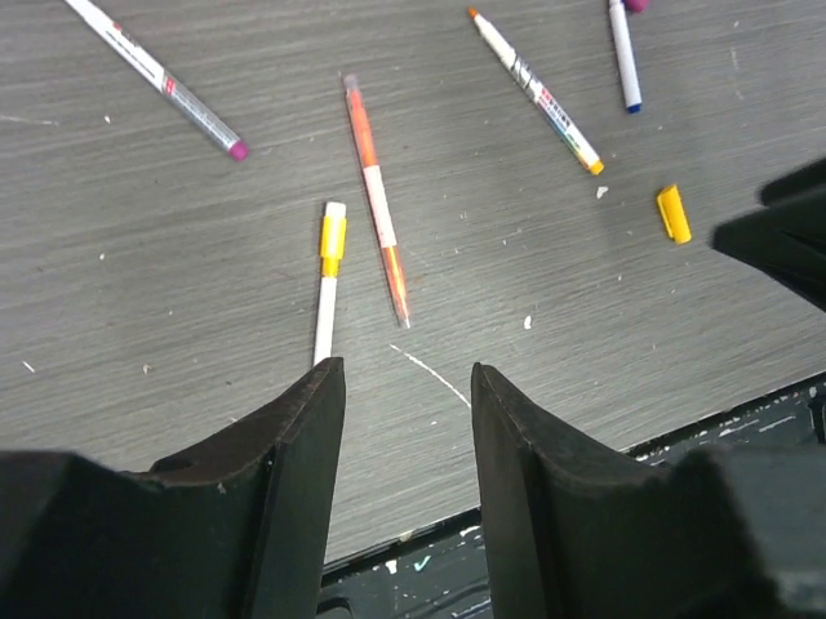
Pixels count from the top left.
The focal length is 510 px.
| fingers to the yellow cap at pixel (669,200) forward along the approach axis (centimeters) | 20.9 |
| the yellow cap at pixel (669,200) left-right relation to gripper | right |
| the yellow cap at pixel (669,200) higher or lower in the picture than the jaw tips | higher |
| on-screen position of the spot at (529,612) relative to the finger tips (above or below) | below |
